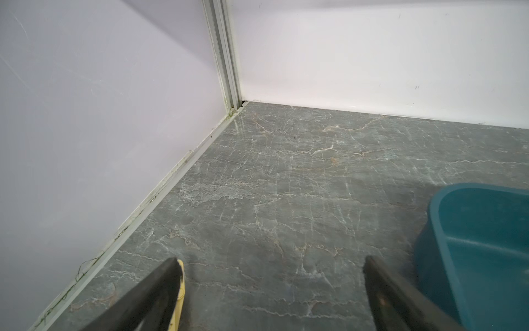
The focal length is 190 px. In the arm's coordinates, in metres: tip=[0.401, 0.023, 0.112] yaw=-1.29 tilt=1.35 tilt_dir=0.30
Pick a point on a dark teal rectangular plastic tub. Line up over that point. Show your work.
Dark teal rectangular plastic tub: pixel (472, 242)
Spot straight below the gripper: (274, 324)
Offset right in the picture ≈ 0.196 m
Offset up in the picture ≈ 0.052 m
Picture right, in the arm's axes = (cos(yaw), sin(yaw)) = (cos(-1.29), sin(-1.29)) = (0.277, -0.961)
Picture up, in the arm's axes = (-sin(yaw), cos(yaw)) = (0.961, 0.277)
Move = offset right · picture right + offset up · picture up = 0.196 · (0.277, -0.961) + 0.052 · (0.961, 0.277) = (0.104, -0.174) m
Goal = tip + move = (0.401, 0.023) + (0.104, -0.174) = (0.505, -0.151) m
Length of the move = √(0.104² + (-0.174)²) = 0.203 m
Lined up before the move (within 0.02 m)? 0.203 ≥ 0.02, so no
